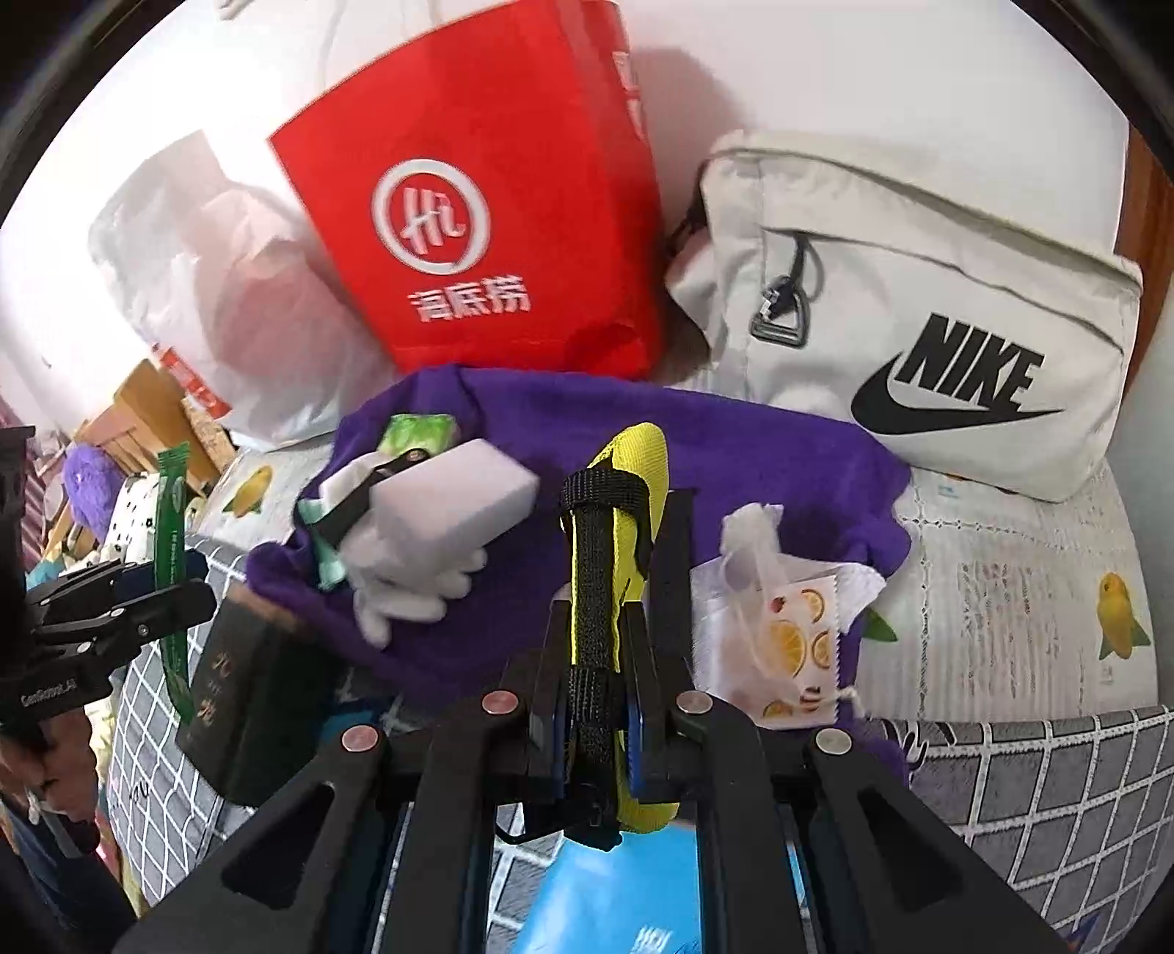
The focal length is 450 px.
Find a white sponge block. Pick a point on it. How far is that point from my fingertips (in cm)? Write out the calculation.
Where the fingertips would meet: pixel (600, 624), depth ≈ 12.9 cm
White sponge block: pixel (448, 498), depth ≈ 22.0 cm
Forward = object depth - fingertip depth = 22.0 - 12.9 = 9.1 cm
Right of the fingertips ≈ -7.6 cm
Down from the fingertips ≈ -3.7 cm
Distance = sqrt(forward^2 + right^2 + down^2) = sqrt(9.1^2 + (-7.6)^2 + (-3.7)^2) = 12.4 cm
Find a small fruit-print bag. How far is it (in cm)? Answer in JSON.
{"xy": [792, 638], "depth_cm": 17.1}
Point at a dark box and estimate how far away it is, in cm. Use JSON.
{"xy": [235, 696], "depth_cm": 16.7}
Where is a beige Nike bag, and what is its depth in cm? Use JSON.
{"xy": [917, 315], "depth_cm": 17.2}
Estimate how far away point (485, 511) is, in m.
0.23
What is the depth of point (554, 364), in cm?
30.5
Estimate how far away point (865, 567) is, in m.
0.17
